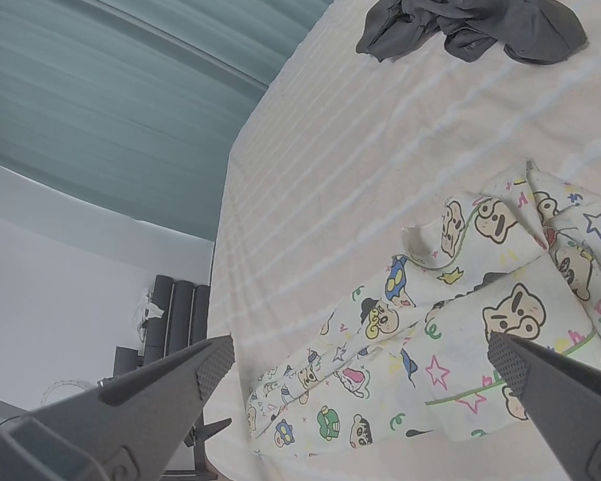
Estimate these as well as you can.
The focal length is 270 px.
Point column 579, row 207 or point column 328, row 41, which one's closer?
point column 579, row 207

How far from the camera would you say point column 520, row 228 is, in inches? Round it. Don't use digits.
six inches

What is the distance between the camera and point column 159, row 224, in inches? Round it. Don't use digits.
ninety-eight inches

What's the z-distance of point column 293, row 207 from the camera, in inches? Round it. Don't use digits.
twenty-four inches

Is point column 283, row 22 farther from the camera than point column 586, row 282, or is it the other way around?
point column 283, row 22

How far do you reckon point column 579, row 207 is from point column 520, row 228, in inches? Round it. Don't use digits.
three inches

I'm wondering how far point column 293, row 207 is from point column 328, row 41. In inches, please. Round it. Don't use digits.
twenty-four inches

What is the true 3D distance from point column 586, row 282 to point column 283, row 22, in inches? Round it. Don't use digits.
sixty-three inches

